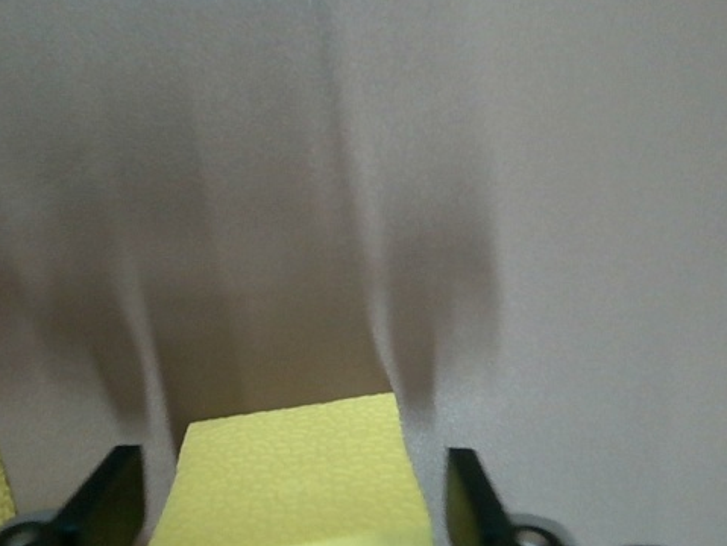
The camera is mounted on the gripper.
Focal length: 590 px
Query: From the point at (484, 282), how far is the point at (503, 3) (cm)? No need to be exact. Return JSON.
Result: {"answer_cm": 7}
Query: Guess how far the point at (52, 496) is from the lens. In cm, please. No need to be exact. Return JSON.
Result: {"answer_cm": 17}
Query: How long would a straight line from the point at (372, 369) to the point at (52, 496) be (cm)? No need to be exact. Return JSON.
Result: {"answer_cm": 10}
Query: Roughly how far is the point at (351, 337) from the point at (700, 131) in the actual scene (cm)? No need to be exact. Return JSON.
Result: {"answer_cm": 11}
Query: What's the camera's distance to the point at (503, 3) (cm)? No need to be exact. Return JSON.
Result: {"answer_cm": 15}
Query: How far back from the lens is the point at (686, 176) (cm)? No need to be exact. Return JSON.
Result: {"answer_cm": 16}
Query: Please report the distance between the lens and the point at (372, 369). In cm, please. No need to be exact. Return JSON.
Result: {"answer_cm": 17}
